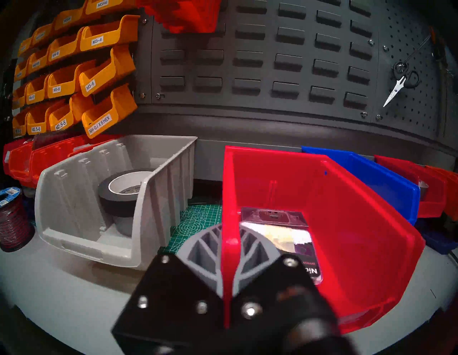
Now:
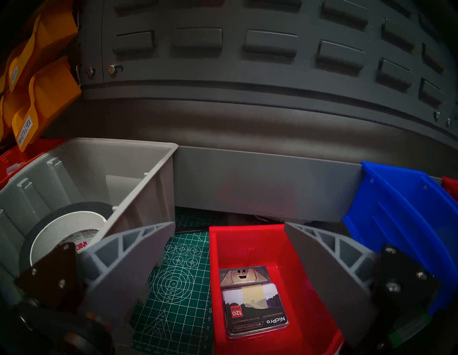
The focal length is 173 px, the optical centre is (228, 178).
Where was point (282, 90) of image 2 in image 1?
[254, 110]
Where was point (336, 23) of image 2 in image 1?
[283, 70]
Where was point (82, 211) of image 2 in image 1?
[139, 171]
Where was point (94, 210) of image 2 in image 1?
[146, 170]
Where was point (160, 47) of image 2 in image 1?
[188, 86]
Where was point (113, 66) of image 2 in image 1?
[159, 94]
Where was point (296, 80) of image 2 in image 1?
[261, 104]
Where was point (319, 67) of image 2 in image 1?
[274, 96]
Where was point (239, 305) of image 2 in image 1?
hidden
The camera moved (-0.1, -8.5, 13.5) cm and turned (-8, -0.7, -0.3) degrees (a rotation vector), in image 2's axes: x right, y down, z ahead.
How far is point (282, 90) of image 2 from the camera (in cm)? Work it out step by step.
Match in image 1: (254, 110)
Lens distortion: small
Corrected for the turn = (254, 110) rotated by (8, 0.7, 0.3) degrees = (258, 80)
Disparity in x = 258 - 282 = -24 px
Pixels from centre = 258 - 228 = 30 px
Depth = (focal length * move right - pixels from centre * move ahead) / disparity = (173 * (-0.1) - 30 * 13.5) / (-24) = (-17.3 - 405) / (-24) = -422.3 / (-24) = 17.6 cm
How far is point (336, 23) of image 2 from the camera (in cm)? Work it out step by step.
Match in image 1: (283, 70)
Lens distortion: too large to triangulate
Depth: about 13.4 cm
